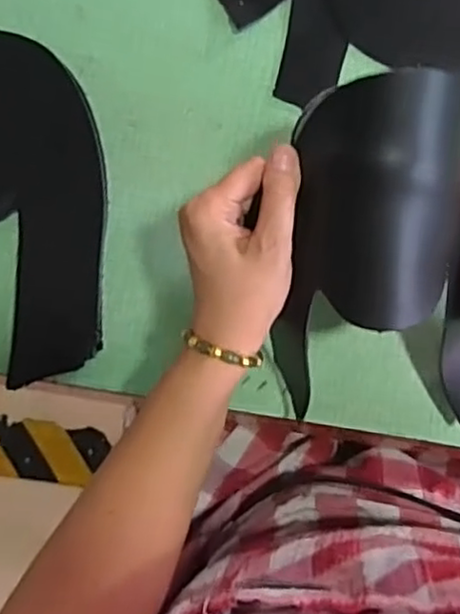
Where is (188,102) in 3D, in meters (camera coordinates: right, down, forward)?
(-0.033, -0.168, 0.521)

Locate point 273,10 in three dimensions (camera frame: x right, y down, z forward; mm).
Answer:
(36, -250, 513)

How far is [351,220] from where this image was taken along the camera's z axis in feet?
1.19

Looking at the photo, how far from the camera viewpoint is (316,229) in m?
0.37

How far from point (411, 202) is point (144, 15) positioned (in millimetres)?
306

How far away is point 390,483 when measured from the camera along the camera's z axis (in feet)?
1.61

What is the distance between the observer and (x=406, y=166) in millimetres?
347

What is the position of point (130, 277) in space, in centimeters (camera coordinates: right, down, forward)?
(-7.1, -2.6, 51.6)

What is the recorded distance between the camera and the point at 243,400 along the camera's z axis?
497 millimetres

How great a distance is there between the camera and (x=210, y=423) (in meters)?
0.39

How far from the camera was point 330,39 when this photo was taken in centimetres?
50.5

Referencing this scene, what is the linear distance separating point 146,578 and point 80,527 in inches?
1.73

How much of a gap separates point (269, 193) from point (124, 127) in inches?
8.36

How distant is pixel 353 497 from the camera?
450 mm

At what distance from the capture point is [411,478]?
0.49m

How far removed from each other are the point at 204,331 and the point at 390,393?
17.6 centimetres
